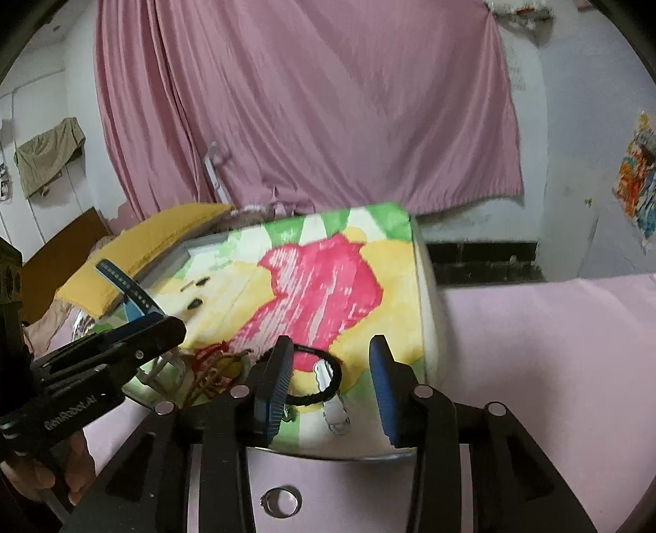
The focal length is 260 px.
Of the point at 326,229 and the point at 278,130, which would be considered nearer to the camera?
the point at 326,229

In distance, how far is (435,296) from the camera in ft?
0.534

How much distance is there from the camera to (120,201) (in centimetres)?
160.2

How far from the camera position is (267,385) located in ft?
0.255

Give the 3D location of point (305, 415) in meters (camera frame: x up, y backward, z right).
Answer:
(-0.091, -0.137, -0.014)

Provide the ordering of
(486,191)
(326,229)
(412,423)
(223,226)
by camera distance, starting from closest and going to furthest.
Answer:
(412,423)
(326,229)
(223,226)
(486,191)

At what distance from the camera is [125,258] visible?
50.3cm

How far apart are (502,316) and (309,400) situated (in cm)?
16.0

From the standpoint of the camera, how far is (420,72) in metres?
0.778

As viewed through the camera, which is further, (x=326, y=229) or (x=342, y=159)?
(x=342, y=159)

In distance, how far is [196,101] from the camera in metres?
1.053

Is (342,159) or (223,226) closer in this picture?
(223,226)

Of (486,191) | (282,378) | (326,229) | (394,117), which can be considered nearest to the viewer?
(282,378)

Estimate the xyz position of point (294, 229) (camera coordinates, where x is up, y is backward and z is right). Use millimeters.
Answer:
(45, -313, -41)

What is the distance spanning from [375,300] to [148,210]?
200.3 cm

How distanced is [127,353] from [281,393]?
0.308ft

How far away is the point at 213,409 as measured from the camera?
6.3 cm

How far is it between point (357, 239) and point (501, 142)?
1.100 m

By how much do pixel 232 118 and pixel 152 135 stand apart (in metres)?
0.620

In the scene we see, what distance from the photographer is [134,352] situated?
0.351ft

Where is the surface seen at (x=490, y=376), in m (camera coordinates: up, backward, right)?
(-0.071, -0.132, 0.108)

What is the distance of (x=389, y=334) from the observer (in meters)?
0.180

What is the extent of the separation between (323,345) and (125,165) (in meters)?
2.028
